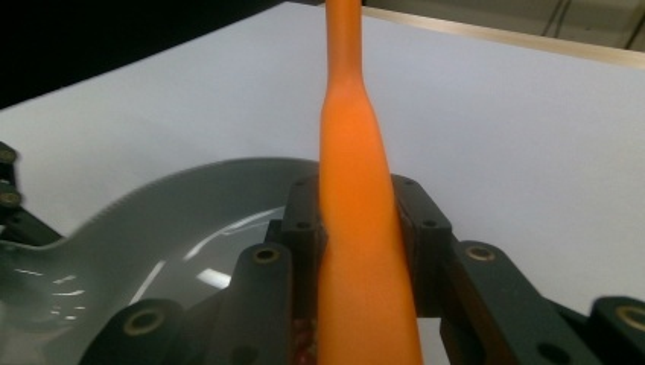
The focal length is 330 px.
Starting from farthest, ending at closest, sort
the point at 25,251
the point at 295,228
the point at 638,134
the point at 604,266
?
the point at 638,134, the point at 604,266, the point at 25,251, the point at 295,228

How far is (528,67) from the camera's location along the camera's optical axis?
0.308 metres

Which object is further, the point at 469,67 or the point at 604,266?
the point at 469,67

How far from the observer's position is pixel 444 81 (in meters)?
0.300

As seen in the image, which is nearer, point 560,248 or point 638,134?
point 560,248

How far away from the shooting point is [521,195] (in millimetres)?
194

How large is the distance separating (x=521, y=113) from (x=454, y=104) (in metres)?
0.050

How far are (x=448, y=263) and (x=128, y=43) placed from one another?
703 millimetres

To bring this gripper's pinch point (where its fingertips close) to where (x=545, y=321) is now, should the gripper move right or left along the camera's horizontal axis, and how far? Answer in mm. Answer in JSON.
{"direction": "right", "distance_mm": 26}

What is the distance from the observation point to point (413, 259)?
78 mm

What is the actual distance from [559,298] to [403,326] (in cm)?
12.2

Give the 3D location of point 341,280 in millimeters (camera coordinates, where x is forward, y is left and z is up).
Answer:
(76, -4, -23)

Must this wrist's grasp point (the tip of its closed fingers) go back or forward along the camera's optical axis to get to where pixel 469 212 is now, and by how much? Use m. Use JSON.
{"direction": "forward", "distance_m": 0.075}

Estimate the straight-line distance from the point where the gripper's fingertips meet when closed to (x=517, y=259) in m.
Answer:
0.107

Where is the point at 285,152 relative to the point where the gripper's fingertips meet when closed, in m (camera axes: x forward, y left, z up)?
(0.126, 0.035, 0.027)

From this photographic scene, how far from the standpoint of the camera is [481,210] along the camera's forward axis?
0.187 metres

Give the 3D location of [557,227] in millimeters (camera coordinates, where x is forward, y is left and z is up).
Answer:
(176, -126, -24)

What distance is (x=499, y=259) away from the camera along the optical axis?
0.067 m

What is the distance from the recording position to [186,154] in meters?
0.246

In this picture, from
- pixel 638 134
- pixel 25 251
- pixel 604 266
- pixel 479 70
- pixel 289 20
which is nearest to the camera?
pixel 25 251

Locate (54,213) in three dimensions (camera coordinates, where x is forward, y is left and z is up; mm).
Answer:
(210, 171, -20)

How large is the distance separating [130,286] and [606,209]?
0.255 m

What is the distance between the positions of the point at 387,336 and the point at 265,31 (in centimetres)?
43.5

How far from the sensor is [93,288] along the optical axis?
0.144 meters

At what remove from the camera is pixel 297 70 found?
1.106 ft

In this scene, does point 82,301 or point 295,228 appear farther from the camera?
point 82,301
